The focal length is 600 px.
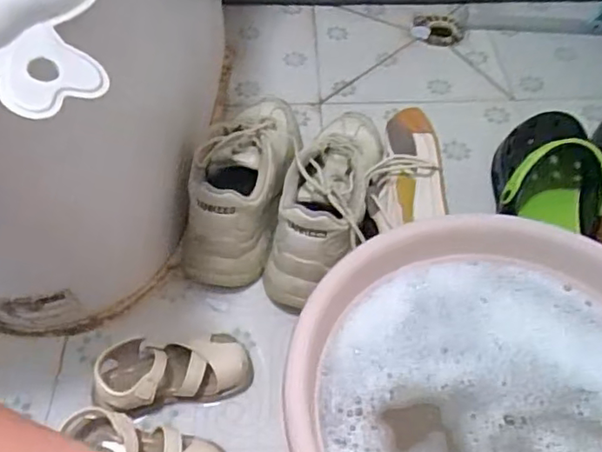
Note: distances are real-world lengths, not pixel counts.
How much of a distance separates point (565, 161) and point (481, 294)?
33.3cm

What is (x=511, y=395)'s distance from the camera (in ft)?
1.672

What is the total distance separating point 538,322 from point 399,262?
0.452ft

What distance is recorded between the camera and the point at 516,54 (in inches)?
38.74

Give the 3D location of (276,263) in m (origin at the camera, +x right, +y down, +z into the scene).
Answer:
(-0.027, 0.042, 0.656)

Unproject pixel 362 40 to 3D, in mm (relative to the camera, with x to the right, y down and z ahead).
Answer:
(104, -313, 1010)

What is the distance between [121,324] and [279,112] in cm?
34.0

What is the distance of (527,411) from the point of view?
0.501m

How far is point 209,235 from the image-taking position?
2.140 ft

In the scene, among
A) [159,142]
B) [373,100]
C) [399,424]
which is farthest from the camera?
[373,100]

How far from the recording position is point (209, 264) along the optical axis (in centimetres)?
67.2

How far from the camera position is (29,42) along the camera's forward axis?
341 mm

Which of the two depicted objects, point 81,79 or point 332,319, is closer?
point 81,79

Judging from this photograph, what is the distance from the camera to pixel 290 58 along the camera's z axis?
98.8 centimetres

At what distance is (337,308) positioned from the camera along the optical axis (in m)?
0.543

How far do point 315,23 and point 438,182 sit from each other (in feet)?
1.605

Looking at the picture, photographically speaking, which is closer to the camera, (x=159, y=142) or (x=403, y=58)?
(x=159, y=142)

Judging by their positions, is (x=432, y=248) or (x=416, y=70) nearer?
(x=432, y=248)

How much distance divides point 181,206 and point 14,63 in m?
0.407

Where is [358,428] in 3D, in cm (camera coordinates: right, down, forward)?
(4.8, 16.7, 49.3)

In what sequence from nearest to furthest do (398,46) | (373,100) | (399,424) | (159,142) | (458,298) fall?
1. (399,424)
2. (458,298)
3. (159,142)
4. (373,100)
5. (398,46)

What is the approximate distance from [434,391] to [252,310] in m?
0.247

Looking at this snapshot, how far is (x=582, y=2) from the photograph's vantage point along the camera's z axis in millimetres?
1068
